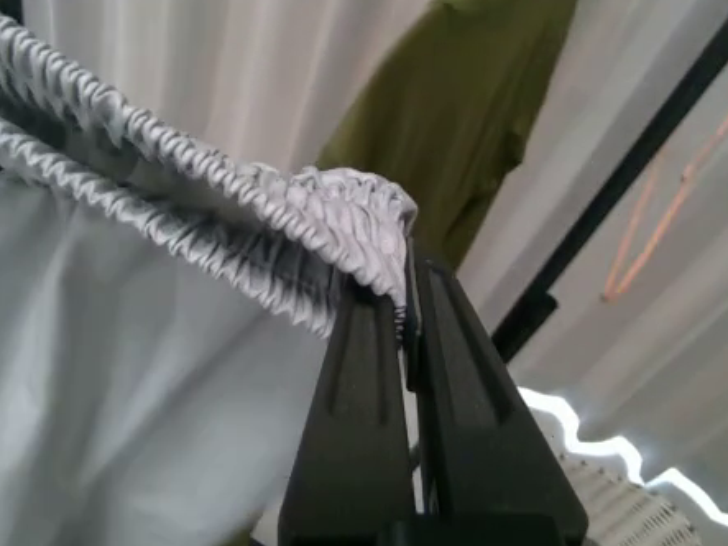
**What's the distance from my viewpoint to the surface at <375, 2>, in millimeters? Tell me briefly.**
The camera sees the surface at <375, 2> at a depth of 1086 mm.

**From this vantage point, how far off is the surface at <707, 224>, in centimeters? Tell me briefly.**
The distance between the lens and the surface at <707, 224> is 103.7 cm.

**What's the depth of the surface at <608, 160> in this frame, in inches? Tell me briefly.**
The surface at <608, 160> is at a depth of 41.3 in.

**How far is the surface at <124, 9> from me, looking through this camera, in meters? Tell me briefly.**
Relative to the camera, the surface at <124, 9> sits at a depth of 1.342 m.

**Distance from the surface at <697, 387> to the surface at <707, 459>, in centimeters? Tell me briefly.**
The Euclidean distance from the surface at <707, 459> to the surface at <697, 387> measures 23.6 cm.

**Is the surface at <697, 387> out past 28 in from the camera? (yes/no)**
yes

